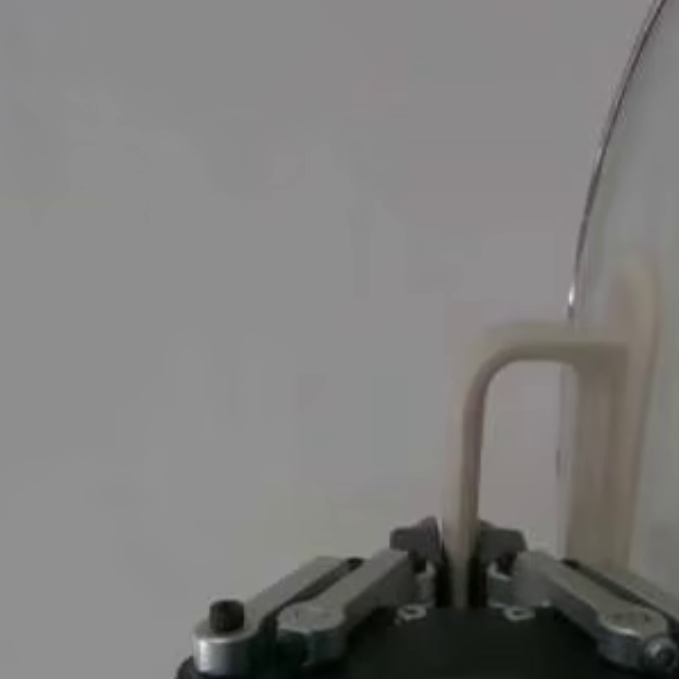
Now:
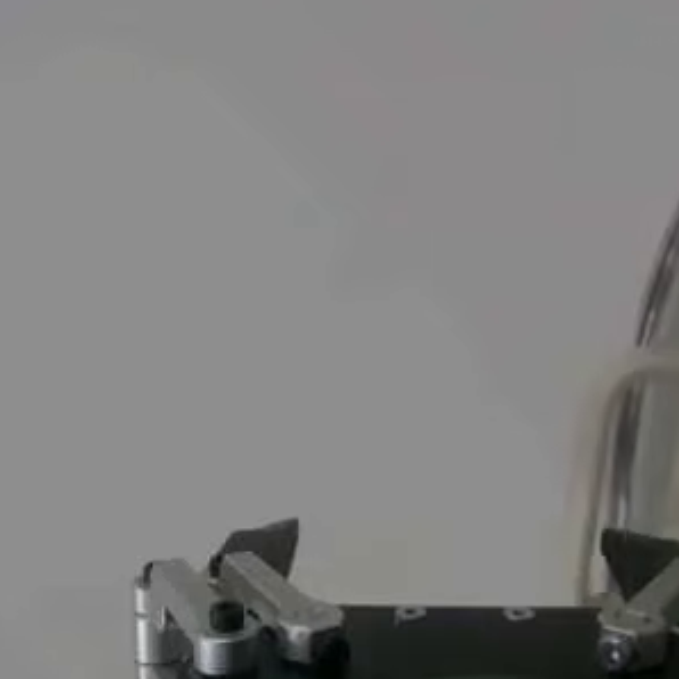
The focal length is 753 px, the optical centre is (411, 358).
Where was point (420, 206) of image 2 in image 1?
out of view
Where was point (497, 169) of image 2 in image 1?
out of view
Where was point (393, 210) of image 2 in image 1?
out of view
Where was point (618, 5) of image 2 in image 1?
out of view
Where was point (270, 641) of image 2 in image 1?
on the gripper
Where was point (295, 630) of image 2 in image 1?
moved
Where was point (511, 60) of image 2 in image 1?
out of view
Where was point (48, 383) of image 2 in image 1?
out of view
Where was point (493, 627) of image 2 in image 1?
on the gripper
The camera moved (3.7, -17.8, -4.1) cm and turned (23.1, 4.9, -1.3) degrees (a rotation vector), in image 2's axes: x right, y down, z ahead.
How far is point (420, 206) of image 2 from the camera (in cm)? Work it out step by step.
Same point in image 1: out of view, so can't triangulate
Depth by eye: about 49.5 cm
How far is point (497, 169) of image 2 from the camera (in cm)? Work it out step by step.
Same point in image 1: out of view, so can't triangulate
Depth by eye: about 49.4 cm
